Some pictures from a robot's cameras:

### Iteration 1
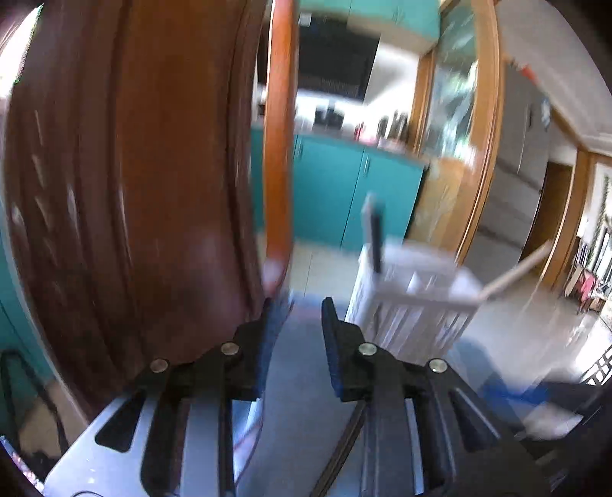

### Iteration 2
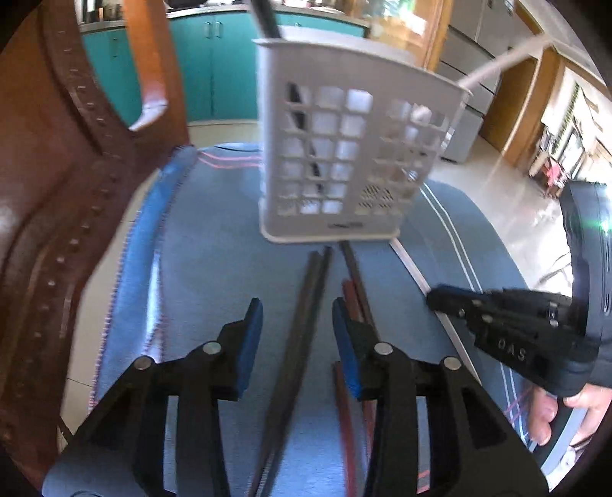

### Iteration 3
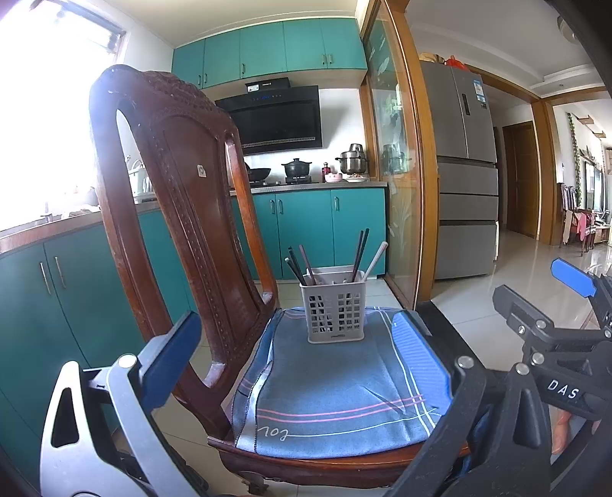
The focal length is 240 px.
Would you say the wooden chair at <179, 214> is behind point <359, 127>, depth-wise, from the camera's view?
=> nope
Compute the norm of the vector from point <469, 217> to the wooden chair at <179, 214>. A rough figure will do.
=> Straight line: 78 in.
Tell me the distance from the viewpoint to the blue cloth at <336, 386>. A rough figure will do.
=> I'd estimate 15 in.
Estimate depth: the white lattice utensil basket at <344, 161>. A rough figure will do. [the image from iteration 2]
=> It's about 6 in away.
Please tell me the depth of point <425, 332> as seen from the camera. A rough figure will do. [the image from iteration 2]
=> It's 6 in away.
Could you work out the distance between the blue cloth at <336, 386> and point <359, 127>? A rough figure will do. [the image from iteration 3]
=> Roughly 89 in in a straight line.
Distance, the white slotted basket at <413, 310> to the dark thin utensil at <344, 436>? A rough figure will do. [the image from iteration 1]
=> Estimated: 6 in.
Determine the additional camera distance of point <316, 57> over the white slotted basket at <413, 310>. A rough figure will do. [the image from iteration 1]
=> That's about 44 in.
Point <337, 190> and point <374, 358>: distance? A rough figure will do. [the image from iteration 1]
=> My estimate is 57 in.
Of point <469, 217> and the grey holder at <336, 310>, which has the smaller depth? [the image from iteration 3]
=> The grey holder at <336, 310> is nearer the lens.
